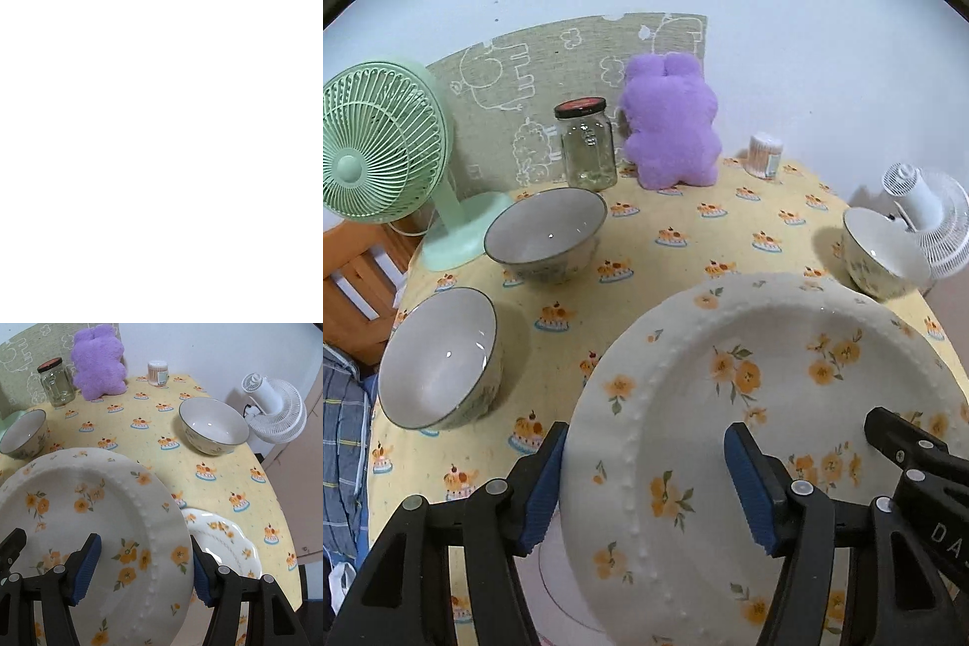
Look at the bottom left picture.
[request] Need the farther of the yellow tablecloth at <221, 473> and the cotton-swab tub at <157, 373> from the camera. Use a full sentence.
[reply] As for the yellow tablecloth at <221, 473> and the cotton-swab tub at <157, 373>, the farther away is the cotton-swab tub.
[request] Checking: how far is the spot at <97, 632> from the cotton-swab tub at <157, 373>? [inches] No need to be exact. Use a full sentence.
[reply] A string stretched from the spot at <97, 632> to the cotton-swab tub at <157, 373> would measure 20 in.
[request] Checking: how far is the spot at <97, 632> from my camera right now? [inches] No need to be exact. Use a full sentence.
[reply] Along the camera's viewing axis, the spot at <97, 632> is 3 in out.
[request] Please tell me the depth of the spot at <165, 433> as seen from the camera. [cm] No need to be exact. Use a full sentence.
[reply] The spot at <165, 433> sits 31 cm from the camera.
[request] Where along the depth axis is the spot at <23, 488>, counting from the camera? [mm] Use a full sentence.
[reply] From where the picture was taken, the spot at <23, 488> is about 111 mm away.
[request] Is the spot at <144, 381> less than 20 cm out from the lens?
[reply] No
